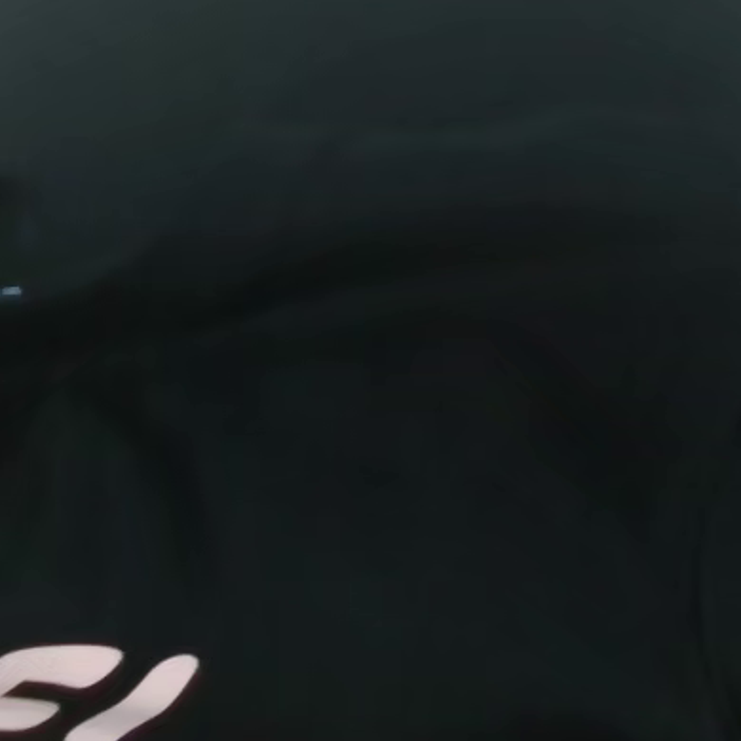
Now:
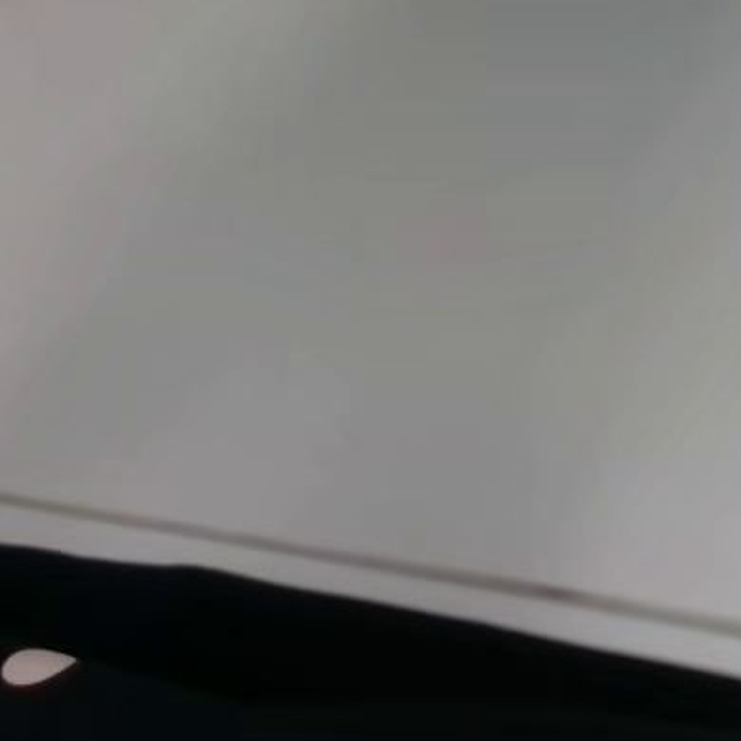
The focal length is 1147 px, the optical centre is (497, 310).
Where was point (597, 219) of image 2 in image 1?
out of view
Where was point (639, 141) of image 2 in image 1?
out of view
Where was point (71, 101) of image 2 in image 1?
out of view
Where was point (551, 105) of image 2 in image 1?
out of view
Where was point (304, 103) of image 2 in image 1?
out of view
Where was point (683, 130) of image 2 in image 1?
out of view
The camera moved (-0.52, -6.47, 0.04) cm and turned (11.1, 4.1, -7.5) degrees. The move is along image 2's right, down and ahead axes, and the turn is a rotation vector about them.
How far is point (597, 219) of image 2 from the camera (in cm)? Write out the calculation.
Match in image 1: out of view, so can't triangulate
Estimated depth ≈ 51.5 cm
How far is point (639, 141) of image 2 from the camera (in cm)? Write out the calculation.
Match in image 1: out of view, so can't triangulate
Estimated depth ≈ 56.8 cm
